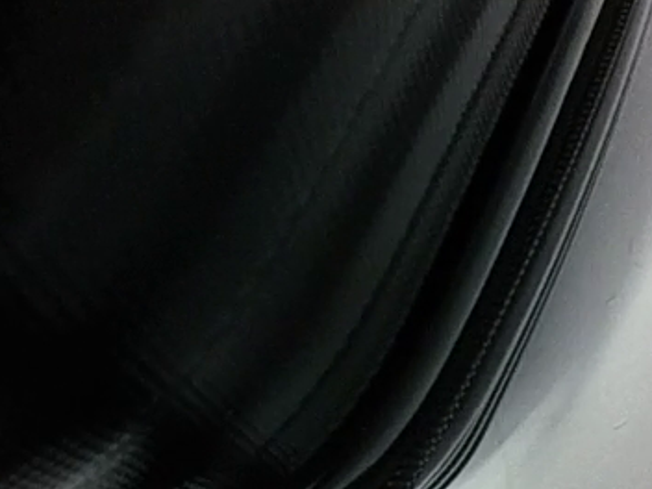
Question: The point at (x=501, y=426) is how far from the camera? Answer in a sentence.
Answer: The point at (x=501, y=426) sits about 0.196 meters away.

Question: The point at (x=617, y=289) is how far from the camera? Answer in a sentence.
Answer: The point at (x=617, y=289) sits about 0.202 meters away.

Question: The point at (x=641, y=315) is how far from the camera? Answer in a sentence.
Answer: The point at (x=641, y=315) sits about 0.196 meters away.

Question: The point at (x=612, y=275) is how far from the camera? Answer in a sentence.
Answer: The point at (x=612, y=275) sits about 0.205 meters away.

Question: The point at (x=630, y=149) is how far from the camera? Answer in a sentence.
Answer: The point at (x=630, y=149) sits about 0.223 meters away.

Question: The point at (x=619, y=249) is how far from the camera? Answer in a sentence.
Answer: The point at (x=619, y=249) sits about 0.208 meters away.

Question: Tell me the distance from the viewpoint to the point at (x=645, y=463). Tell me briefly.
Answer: Somewhere near 0.175 meters.

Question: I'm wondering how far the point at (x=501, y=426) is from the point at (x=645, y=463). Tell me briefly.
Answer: 0.050 meters or so.

